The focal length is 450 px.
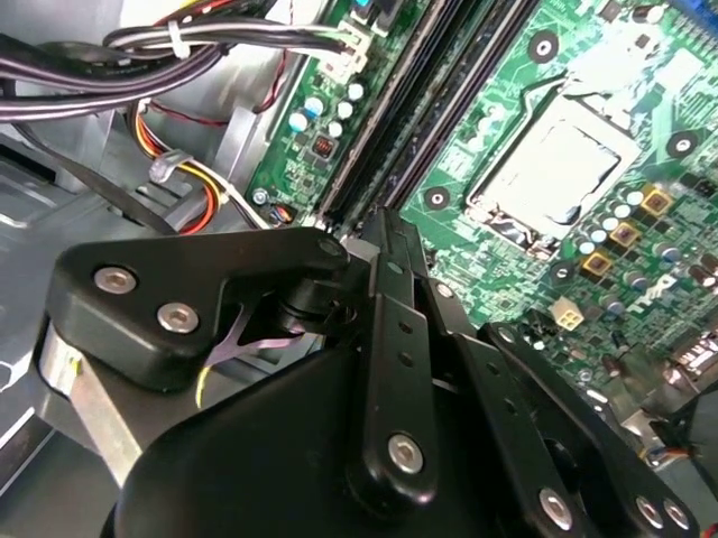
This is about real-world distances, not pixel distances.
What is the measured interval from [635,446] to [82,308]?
25.9cm

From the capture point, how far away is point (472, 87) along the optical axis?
0.183m

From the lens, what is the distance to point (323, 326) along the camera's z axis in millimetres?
115

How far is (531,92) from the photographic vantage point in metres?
0.184

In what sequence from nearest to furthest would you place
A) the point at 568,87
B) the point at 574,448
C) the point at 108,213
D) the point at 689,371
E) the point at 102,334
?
the point at 102,334
the point at 574,448
the point at 108,213
the point at 568,87
the point at 689,371

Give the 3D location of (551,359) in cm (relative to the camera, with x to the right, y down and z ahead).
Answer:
(11.0, 5.3, 25.0)

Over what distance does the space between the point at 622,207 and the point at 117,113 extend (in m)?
0.230

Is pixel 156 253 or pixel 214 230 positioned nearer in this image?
pixel 156 253

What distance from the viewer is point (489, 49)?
0.174 metres

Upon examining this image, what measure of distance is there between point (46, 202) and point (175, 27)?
0.453 feet

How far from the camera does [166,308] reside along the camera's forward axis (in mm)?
74

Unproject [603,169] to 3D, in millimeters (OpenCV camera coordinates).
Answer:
(107, -42, 193)

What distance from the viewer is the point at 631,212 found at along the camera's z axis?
203 mm

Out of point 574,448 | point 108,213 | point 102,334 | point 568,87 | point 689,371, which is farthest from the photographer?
point 689,371

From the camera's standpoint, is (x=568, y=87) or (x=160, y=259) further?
(x=568, y=87)

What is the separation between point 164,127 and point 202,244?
0.155 meters

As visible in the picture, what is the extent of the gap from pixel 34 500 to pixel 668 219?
0.292 meters

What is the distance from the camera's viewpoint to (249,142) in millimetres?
213

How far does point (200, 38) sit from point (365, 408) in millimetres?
123

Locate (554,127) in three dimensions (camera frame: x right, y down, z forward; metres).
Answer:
(0.083, -0.059, 0.187)

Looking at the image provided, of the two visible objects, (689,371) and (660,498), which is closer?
(660,498)

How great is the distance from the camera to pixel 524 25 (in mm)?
172

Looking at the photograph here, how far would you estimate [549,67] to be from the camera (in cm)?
18.0
